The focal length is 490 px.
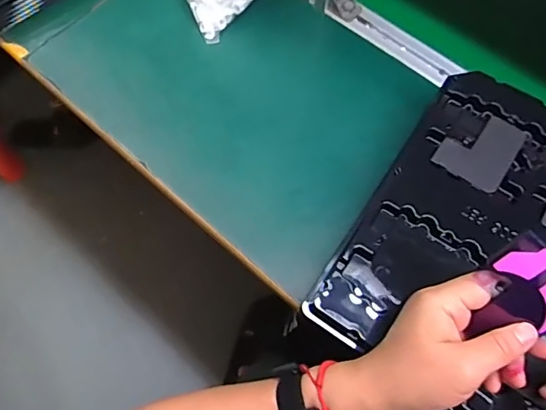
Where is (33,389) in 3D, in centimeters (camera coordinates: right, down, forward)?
(-62.9, 48.3, 122.4)

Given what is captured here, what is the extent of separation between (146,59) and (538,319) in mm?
455

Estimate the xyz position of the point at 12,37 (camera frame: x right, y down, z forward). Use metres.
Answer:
(-0.312, -0.200, 0.544)

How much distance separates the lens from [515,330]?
0.33m

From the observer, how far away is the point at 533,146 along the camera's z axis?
479mm

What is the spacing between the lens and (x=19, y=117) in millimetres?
1369

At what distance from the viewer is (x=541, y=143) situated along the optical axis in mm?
475

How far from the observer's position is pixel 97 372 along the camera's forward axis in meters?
1.28

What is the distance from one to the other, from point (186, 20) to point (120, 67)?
0.10 metres

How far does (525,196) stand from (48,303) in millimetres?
1202

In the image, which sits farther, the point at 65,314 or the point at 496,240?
the point at 65,314

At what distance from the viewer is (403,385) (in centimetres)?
32.9

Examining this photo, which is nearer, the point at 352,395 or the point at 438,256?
the point at 352,395

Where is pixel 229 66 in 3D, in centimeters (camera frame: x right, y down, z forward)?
(-5.3, -16.6, 57.0)

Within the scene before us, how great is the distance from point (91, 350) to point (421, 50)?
3.709ft

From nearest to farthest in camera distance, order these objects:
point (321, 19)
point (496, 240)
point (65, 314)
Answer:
point (496, 240) < point (321, 19) < point (65, 314)

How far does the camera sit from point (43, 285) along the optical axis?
1273 millimetres

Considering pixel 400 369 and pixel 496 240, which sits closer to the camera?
pixel 400 369

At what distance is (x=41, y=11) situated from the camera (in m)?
0.57

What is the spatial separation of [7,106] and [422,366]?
55.74 inches

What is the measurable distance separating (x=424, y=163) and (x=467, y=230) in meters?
0.07

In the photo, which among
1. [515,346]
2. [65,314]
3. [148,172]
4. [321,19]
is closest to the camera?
[515,346]

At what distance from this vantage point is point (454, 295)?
1.101ft
